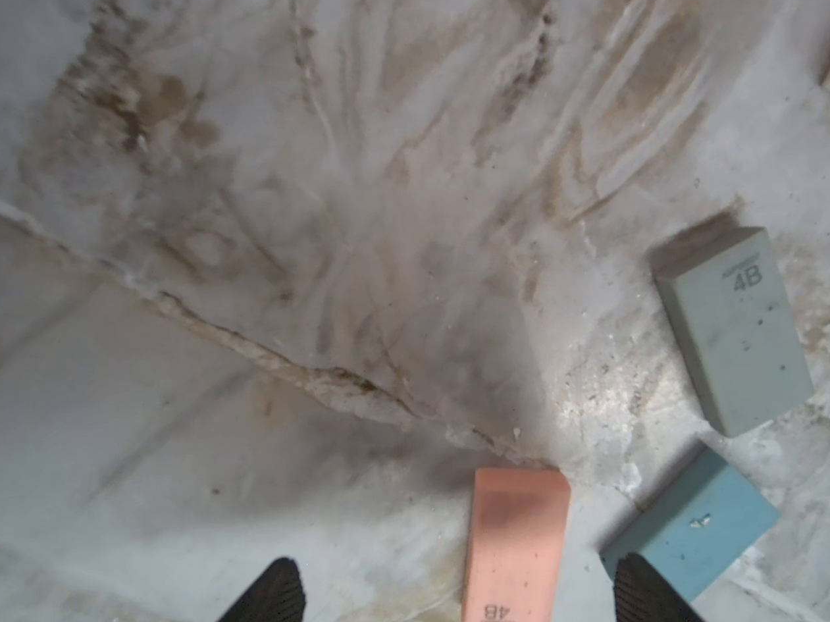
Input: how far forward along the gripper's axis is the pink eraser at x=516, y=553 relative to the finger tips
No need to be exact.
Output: 2 cm
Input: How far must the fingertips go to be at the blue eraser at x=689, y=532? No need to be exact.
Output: 7 cm
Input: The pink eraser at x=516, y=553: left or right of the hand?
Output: right
